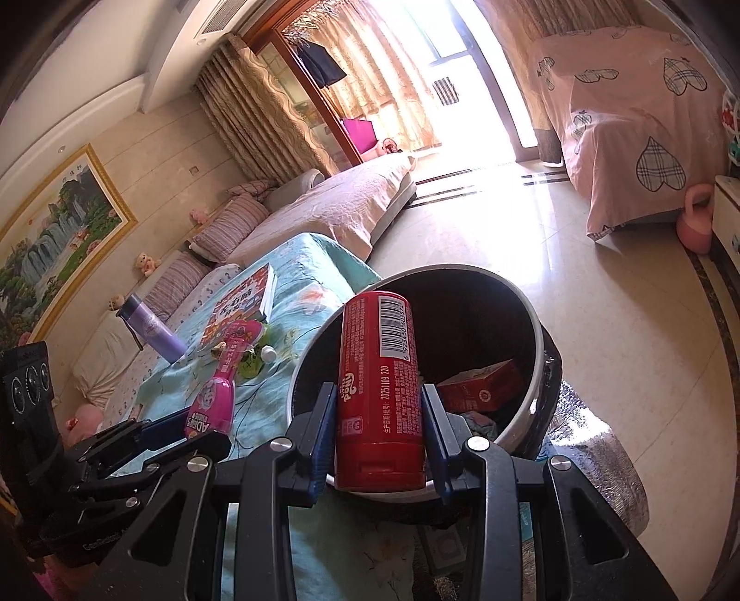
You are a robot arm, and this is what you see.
Q1. the red cylindrical can seen at (379,393) vs the red box seen at (481,386), which is further away
Answer in JSON.
A1. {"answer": "red box"}

Q2. For the point at (446,107) and the purple bottle seen at (153,331), whose distance to the camera is larger? Answer in JSON.
A2. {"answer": "point at (446,107)"}

Q3. Estimate the distance from the camera to the point at (171,313). In centimeters, please. Answer in JSON.
A3. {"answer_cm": 175.2}

Q4. From the camera, how far is the point at (148,226)? In centimeters, please. Answer in JSON.
A4. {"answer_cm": 188.0}

Q5. Give me the range from the camera to the point at (208,383). In centimeters, please. Answer in JSON.
A5. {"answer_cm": 15.5}

Q6. Need depth of the point at (458,383) from the camera. In centimeters, please. Answer in JSON.
A6. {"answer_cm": 25.4}

Q7. Tell me how far into the scene the point at (605,305) sits, measured from the camera. In centimeters, please. Answer in JSON.
A7. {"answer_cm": 63.3}

